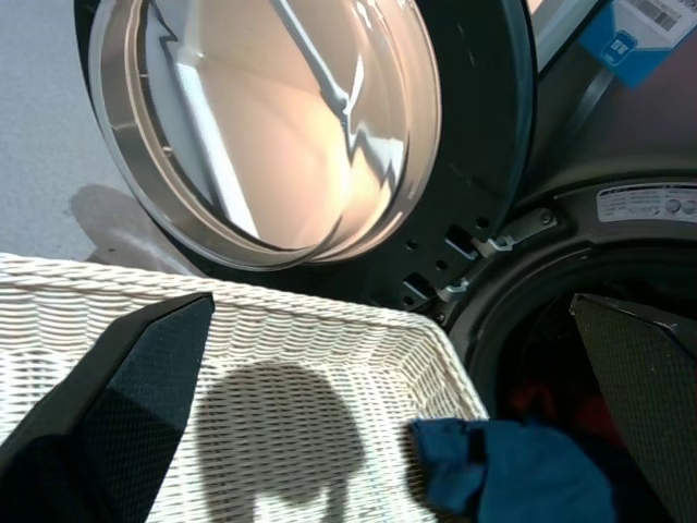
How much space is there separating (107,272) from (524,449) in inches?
12.98

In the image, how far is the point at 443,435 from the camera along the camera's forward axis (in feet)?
1.148

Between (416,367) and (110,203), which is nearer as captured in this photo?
(416,367)

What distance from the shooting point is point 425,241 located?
0.358 metres

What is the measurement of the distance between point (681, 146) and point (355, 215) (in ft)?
0.720

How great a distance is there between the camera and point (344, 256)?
38.5cm

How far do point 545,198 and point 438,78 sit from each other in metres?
0.133

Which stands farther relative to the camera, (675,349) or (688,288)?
(688,288)

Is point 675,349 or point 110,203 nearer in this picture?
point 675,349

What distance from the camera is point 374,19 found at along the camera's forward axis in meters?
0.276

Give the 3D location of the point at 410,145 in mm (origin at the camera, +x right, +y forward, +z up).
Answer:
(49, 311, 88)

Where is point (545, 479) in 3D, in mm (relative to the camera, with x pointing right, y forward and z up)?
(159, 332, -169)

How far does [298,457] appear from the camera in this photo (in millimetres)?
311

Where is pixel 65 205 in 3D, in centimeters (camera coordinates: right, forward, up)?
(-44.9, 68.5, 9.8)

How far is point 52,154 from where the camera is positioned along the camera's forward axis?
2.402 ft

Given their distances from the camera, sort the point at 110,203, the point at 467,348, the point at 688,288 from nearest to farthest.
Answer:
the point at 688,288 < the point at 467,348 < the point at 110,203

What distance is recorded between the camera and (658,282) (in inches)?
11.38

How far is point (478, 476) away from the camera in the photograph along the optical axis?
1.097ft

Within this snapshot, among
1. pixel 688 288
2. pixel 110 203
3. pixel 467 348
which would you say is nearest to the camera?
pixel 688 288

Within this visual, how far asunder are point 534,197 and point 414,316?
0.483 feet

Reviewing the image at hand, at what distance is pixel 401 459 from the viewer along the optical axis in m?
0.367

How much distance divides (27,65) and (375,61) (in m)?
0.881

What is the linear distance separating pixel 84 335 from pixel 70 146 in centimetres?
66.6
